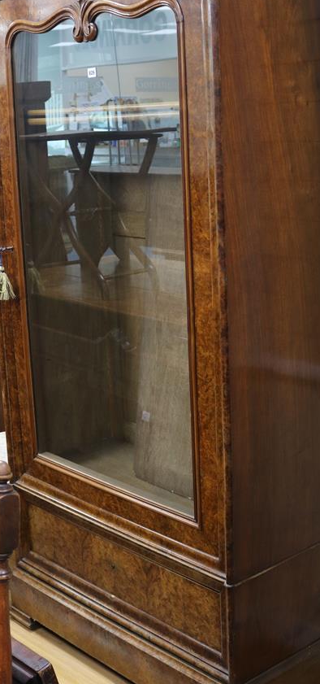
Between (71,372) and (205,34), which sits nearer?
(205,34)

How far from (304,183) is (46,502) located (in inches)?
45.2

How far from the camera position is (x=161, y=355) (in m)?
2.26

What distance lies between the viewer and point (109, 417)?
2455 millimetres

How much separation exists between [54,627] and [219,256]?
4.23ft

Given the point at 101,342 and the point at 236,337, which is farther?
the point at 101,342

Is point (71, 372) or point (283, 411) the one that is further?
point (71, 372)

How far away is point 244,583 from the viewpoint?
2.09 m

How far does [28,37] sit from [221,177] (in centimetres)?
77

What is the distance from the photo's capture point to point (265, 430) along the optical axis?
207 cm

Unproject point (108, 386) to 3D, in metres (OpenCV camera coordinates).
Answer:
(-0.14, 0.12, 2.47)

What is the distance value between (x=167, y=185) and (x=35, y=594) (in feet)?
4.21

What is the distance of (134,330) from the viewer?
236 centimetres

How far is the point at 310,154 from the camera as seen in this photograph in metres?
2.06

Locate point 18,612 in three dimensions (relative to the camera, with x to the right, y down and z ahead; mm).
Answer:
(-421, 801, 2772)

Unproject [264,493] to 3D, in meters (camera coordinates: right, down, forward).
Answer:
(0.24, 0.34, 2.10)

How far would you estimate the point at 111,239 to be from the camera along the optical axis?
2.33 metres

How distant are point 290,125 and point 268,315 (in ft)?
1.37

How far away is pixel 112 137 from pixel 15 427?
899mm

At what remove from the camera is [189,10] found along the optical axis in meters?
1.84

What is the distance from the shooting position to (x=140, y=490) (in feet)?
7.51
